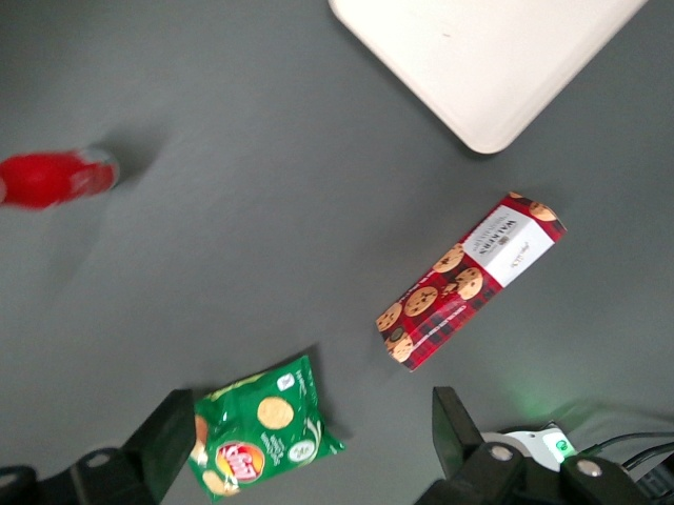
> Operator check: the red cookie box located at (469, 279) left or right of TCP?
right
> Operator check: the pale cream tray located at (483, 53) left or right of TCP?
right
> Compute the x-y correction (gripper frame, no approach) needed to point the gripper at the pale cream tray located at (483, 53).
right: 17.6 cm / up: 23.1 cm
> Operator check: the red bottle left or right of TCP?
left
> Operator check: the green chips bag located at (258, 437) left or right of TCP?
left
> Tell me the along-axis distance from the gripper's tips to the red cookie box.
28.9 cm
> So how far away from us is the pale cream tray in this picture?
45.8 cm
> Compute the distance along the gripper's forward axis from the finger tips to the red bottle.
19.3 cm
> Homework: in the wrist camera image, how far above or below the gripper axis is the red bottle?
up: 8.8 cm
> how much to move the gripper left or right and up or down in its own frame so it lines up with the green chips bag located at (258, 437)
left: 8.8 cm / down: 22.8 cm
